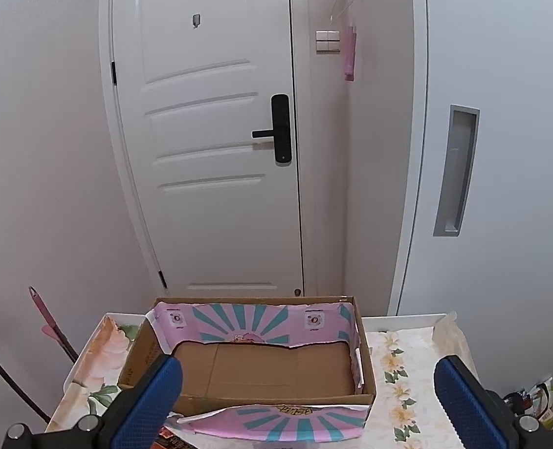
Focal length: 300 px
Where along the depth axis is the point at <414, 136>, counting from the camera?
13.9 inches.
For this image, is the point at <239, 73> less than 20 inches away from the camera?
No.
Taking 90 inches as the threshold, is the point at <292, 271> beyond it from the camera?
No.
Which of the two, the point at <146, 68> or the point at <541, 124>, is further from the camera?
The point at <146, 68>.
